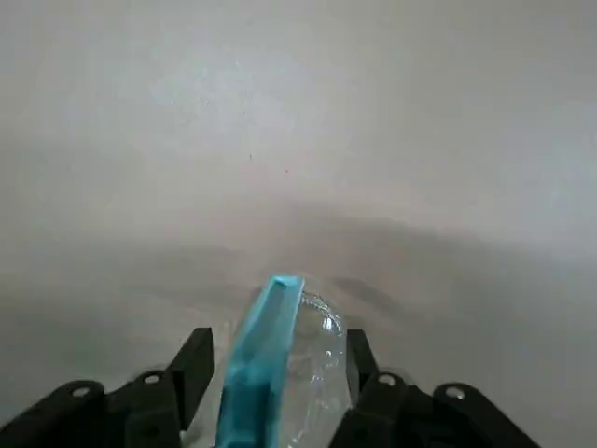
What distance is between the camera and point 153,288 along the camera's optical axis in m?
0.275

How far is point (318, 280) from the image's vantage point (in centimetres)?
26.1

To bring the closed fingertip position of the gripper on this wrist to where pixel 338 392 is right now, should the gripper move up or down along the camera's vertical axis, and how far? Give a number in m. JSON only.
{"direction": "down", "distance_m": 0.072}

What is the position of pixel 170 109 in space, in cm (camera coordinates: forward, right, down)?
(25.5, -9.2, -8.5)

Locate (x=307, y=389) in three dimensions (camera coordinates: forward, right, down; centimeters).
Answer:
(27.4, 0.6, 12.2)

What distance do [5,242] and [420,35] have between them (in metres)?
0.341

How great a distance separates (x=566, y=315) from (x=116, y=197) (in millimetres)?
331

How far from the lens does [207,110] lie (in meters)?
0.253

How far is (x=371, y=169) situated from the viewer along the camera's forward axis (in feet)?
0.811

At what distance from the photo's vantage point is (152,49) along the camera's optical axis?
25.1 cm

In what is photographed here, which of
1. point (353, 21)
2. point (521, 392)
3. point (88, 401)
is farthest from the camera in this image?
point (521, 392)

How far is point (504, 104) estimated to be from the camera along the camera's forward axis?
0.764 feet

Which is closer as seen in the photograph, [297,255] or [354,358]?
[354,358]

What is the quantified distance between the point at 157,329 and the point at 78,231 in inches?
3.77

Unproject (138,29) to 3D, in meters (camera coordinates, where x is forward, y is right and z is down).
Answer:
(0.250, -0.112, -0.139)

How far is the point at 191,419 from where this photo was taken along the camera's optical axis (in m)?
0.124

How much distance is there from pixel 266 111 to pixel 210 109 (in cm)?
4.0

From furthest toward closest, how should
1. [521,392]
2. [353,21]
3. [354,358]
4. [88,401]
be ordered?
[521,392] → [353,21] → [354,358] → [88,401]

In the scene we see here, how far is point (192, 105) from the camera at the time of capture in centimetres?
25.3

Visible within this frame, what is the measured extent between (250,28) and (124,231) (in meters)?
0.171

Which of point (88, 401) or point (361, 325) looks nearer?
point (88, 401)

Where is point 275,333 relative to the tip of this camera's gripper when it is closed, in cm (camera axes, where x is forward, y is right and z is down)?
(0.5, -0.3, -0.4)

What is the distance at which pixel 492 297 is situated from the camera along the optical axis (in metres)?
0.251

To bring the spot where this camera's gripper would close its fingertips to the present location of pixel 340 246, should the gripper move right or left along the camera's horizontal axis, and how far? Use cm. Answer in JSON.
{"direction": "right", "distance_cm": 3.7}

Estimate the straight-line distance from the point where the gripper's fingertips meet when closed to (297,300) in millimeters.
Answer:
71

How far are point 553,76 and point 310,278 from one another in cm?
20.6

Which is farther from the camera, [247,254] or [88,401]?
[247,254]
